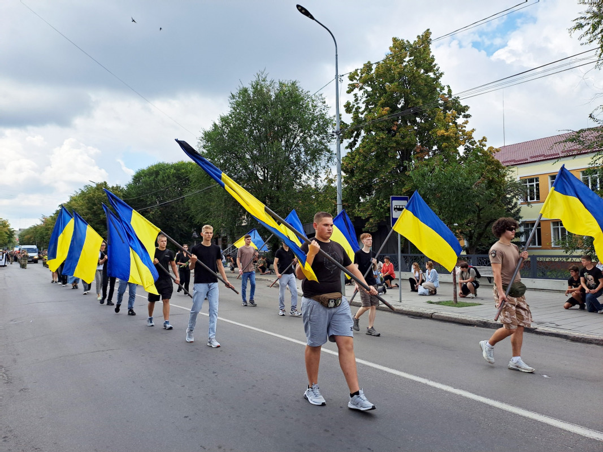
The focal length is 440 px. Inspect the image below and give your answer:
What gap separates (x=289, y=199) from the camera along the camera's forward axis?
30.2 metres

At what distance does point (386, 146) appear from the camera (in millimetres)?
26703

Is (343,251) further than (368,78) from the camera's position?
No

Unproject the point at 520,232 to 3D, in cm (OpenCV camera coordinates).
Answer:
(1523, 45, 3083)

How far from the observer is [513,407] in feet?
13.8

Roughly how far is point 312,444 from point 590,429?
7.62 feet

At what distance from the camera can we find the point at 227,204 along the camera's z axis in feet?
99.8

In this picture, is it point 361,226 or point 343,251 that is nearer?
point 343,251

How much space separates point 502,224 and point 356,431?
3414 millimetres

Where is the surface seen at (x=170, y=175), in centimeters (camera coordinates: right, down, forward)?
(-1452, -554, 4916)

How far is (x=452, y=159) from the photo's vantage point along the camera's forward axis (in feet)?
81.4

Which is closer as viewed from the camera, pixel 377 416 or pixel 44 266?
pixel 377 416

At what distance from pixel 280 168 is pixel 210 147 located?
201 inches

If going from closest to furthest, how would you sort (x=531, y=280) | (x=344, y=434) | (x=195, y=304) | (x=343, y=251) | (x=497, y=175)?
(x=344, y=434), (x=343, y=251), (x=195, y=304), (x=531, y=280), (x=497, y=175)

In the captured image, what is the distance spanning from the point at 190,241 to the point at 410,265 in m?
33.8

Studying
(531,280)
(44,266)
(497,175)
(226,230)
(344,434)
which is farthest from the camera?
(44,266)

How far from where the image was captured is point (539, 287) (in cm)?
1577

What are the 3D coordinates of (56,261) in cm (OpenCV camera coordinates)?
(-734, 106, 1329)

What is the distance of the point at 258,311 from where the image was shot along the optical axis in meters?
11.1

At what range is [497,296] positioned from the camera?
5555 millimetres

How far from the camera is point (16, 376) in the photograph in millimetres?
5500

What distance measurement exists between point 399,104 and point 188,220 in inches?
1152

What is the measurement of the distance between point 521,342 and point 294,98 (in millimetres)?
27613
